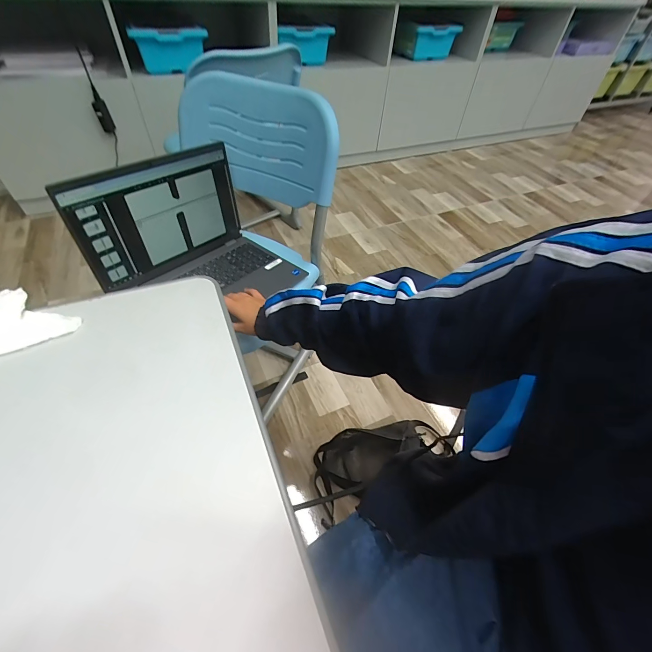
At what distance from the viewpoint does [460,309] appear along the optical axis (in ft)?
0.934

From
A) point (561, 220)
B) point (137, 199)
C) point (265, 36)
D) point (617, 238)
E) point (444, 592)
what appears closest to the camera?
point (617, 238)

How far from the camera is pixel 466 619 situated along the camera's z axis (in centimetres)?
29.9

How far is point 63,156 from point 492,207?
1954 millimetres

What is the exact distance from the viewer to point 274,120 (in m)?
0.707

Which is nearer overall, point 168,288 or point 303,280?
point 168,288

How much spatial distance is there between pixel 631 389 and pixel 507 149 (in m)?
2.834

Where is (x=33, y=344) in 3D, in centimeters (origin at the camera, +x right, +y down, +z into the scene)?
(-26.0, 1.6, 29.3)

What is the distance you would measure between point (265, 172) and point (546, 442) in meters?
0.774

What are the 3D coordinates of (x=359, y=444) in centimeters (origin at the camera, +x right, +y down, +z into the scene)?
(9.0, 31.2, 87.4)

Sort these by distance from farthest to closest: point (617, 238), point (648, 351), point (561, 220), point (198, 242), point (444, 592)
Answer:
point (561, 220) → point (198, 242) → point (444, 592) → point (617, 238) → point (648, 351)

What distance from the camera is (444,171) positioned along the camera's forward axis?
78.50 inches

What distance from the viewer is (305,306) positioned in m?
0.493

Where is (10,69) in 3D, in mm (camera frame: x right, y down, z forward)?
(-1059, -863, 1110)

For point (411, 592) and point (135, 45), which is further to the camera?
point (135, 45)

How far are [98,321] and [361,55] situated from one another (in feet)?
6.273

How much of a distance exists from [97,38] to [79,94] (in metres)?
0.250

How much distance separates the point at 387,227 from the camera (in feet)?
5.077

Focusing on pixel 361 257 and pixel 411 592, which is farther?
pixel 361 257

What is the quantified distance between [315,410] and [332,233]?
862mm

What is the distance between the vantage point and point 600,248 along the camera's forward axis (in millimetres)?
188

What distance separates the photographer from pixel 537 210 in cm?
178.6

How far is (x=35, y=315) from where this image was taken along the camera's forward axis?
1.023 ft
